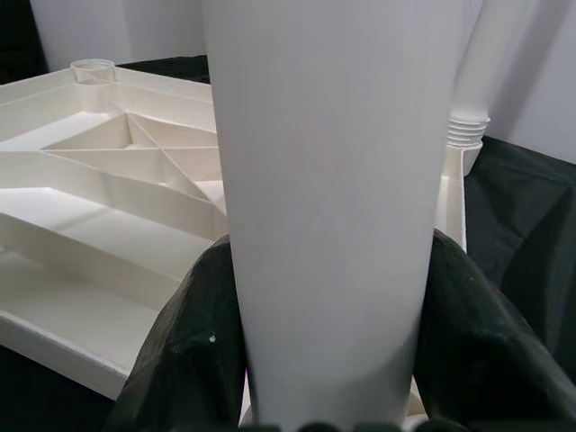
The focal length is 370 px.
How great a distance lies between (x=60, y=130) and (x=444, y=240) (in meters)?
0.388

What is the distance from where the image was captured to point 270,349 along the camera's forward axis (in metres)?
0.065

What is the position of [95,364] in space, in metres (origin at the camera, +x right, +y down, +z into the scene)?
(-0.081, 0.065, 0.151)

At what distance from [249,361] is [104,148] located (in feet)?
1.098

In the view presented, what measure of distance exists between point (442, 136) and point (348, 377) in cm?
4.4

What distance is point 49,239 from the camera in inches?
8.67

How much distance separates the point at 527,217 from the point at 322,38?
390 millimetres

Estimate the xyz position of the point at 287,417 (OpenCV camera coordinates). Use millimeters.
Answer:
(0, 41, 70)

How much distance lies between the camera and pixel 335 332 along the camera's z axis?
0.061 meters

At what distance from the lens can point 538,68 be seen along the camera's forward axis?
404 millimetres

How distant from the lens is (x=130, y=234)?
0.255 m

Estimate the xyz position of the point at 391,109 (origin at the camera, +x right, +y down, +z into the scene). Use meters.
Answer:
(0.015, -0.015, 0.052)

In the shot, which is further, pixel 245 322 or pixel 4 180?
pixel 4 180

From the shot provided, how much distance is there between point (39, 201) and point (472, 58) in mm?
382

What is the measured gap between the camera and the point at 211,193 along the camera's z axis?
0.987 ft

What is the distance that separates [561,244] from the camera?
1.076 feet

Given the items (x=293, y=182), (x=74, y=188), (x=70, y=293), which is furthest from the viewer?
(x=74, y=188)

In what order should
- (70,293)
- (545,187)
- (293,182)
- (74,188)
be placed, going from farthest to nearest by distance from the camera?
(545,187) → (74,188) → (70,293) → (293,182)

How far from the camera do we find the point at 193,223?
0.260 m

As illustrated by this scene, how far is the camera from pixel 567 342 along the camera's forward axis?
0.762 feet

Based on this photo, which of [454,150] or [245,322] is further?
[454,150]

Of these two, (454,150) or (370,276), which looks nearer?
(370,276)
